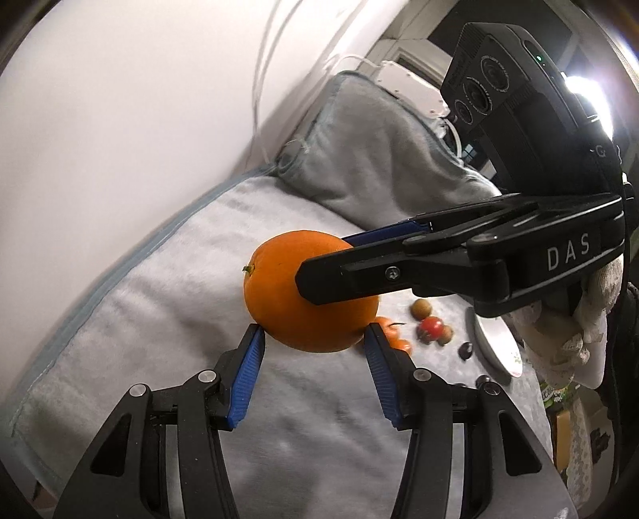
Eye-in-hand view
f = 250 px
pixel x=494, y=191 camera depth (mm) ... 327
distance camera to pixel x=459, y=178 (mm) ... 301
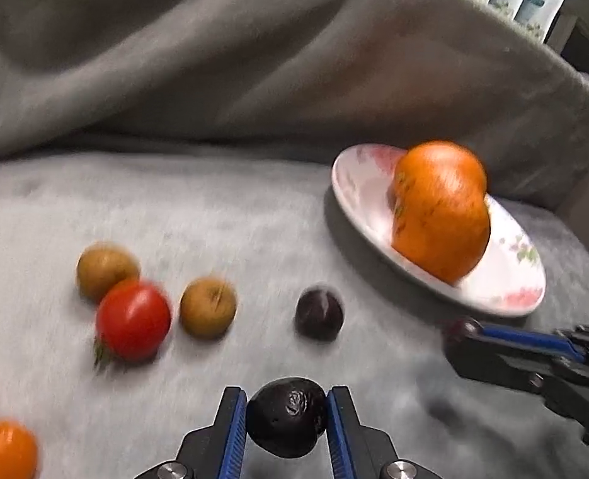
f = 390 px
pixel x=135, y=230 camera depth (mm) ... 204
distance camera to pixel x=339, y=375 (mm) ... 171
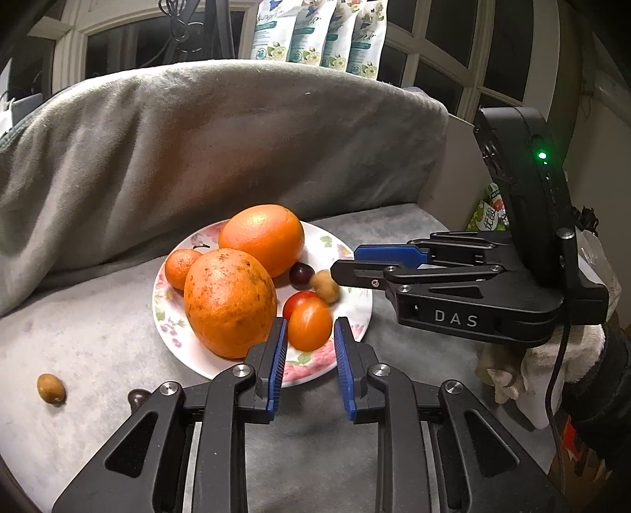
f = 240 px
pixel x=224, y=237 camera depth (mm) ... 190
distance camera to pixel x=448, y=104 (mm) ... 1243
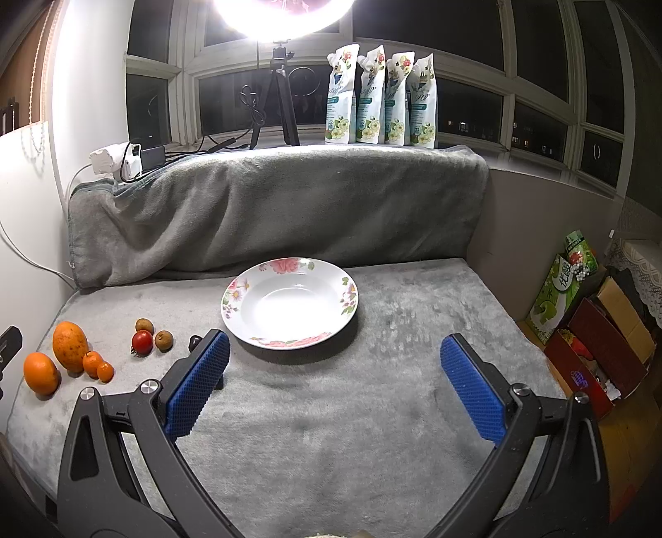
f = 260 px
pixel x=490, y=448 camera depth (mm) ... 157
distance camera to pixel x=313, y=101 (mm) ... 969
